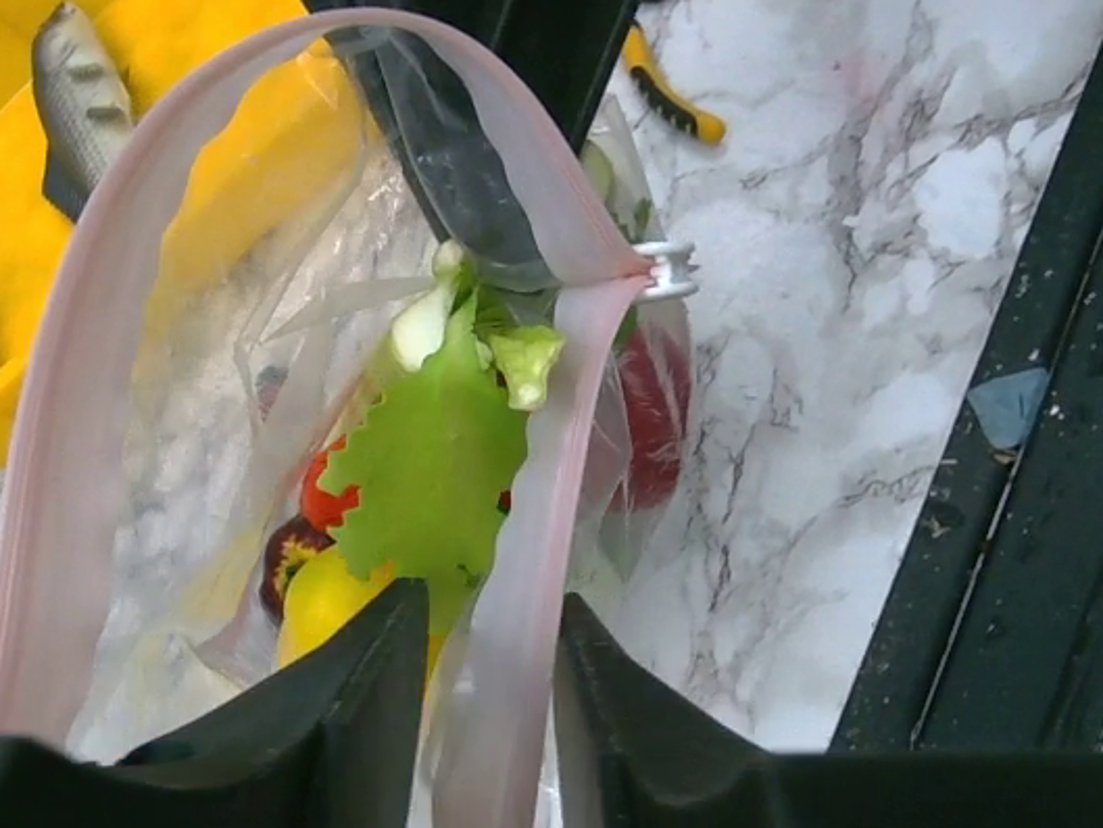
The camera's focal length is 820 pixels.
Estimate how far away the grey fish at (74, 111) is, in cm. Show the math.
Physical size ≈ 5.8 cm
Endpoints: (40, 116), (133, 105)
Apparent size = sqrt((133 - 40)^2 + (116 - 105)^2) = 94 px
Distance = focal length * physical size / apparent size = 820 * 5.8 / 94 = 50.6 cm
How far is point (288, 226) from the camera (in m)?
0.462
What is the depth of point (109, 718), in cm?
44.6
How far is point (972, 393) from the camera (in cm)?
35.5
